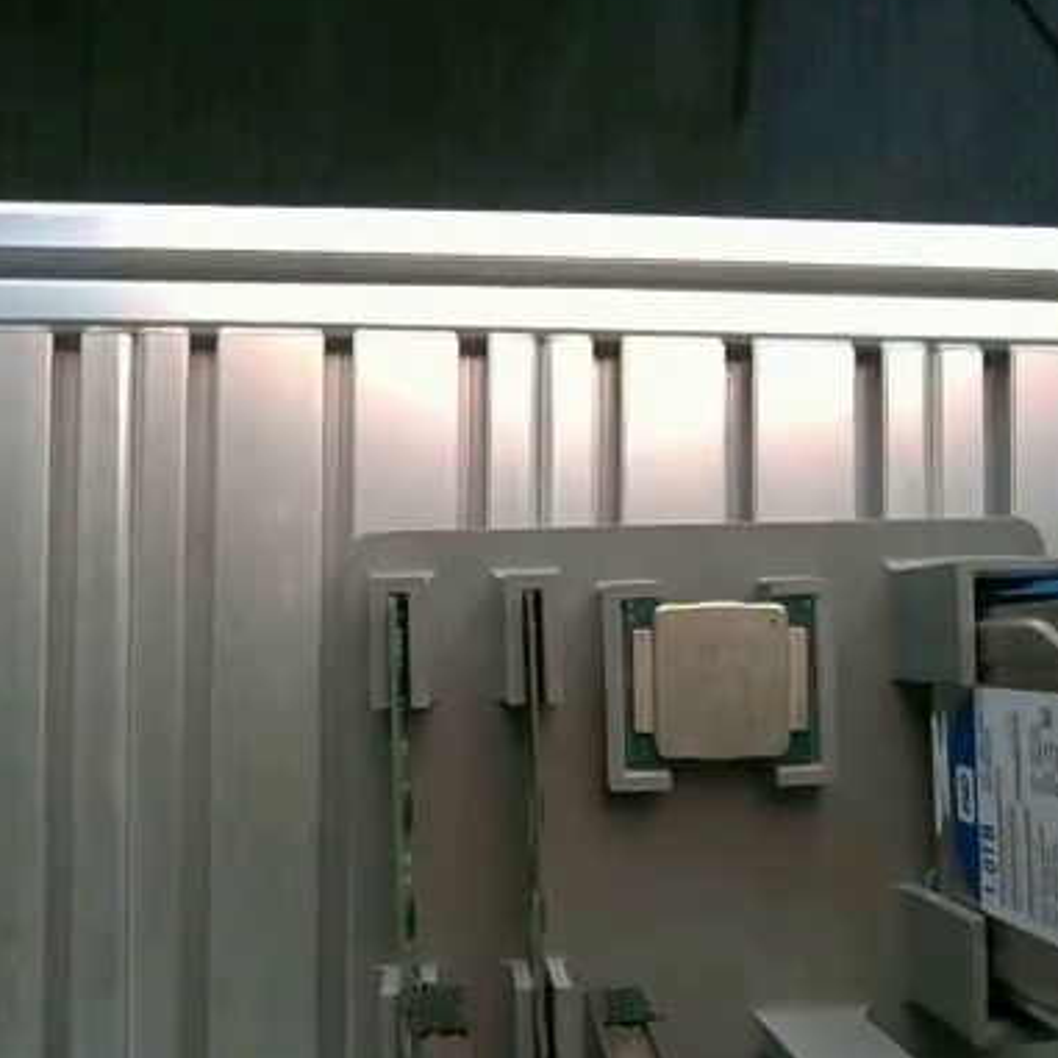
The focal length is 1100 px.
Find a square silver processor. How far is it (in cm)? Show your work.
Location: (720, 662)
Edges: (721, 603), (721, 759)
Apparent span = 759 - 603 = 156 px
True span ≈ 4.3 cm
Distance = focal length × true span / apparent span = 1100 × 4.3 / 156 = 30.3 cm
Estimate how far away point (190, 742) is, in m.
0.318
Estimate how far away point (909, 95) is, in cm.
123.8
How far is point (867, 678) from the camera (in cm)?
32.0
